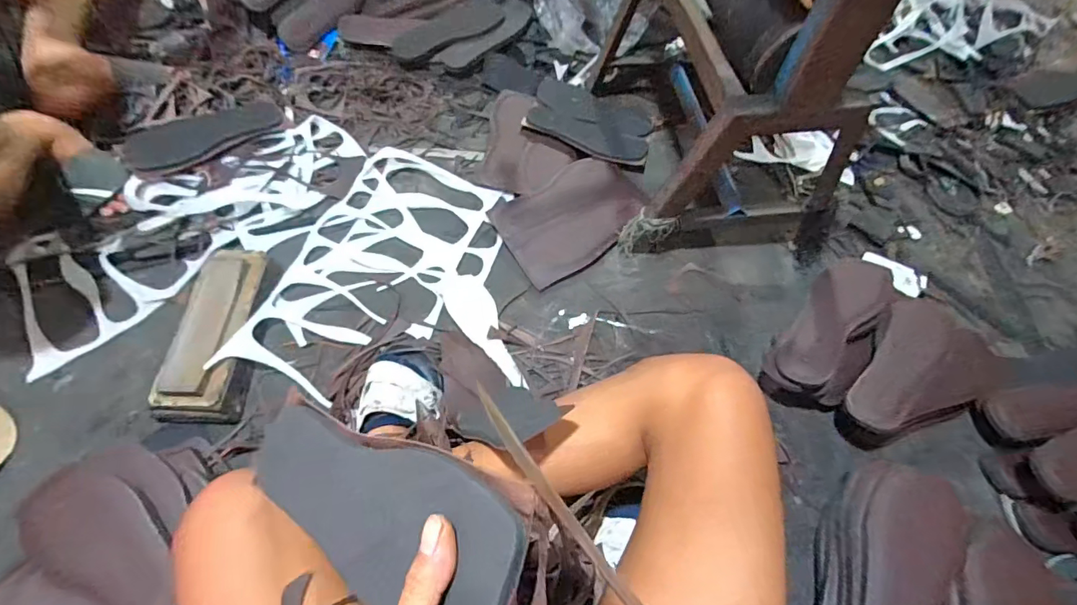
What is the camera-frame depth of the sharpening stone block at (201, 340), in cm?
65.2
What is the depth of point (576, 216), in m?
0.816
